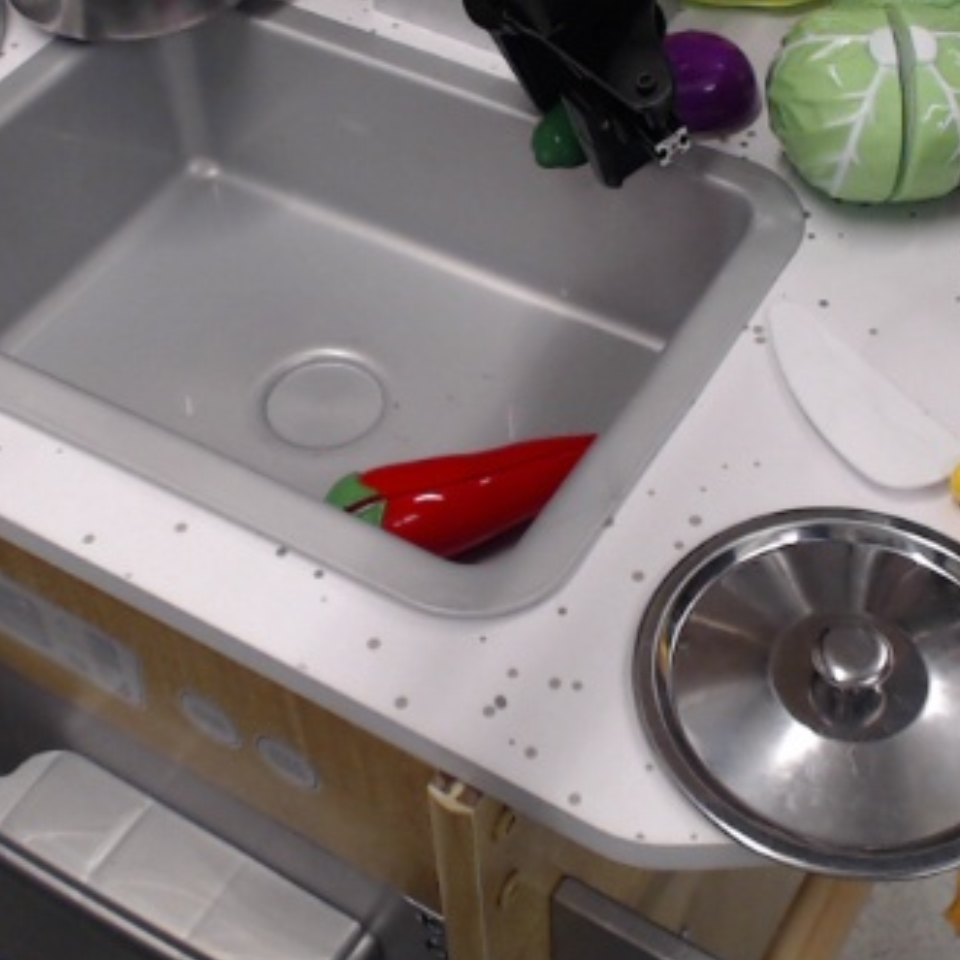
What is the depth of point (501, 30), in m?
0.529
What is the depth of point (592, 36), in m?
0.482
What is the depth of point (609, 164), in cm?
51.5
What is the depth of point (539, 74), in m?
0.555
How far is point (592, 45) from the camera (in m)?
0.481
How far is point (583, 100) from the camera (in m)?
0.492
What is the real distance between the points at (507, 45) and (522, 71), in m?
0.015
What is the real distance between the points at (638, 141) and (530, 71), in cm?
4.8
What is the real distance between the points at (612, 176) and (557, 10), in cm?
6.4
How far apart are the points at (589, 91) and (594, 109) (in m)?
0.006
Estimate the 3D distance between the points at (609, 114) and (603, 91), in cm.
0.7
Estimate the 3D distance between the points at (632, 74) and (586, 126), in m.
0.035
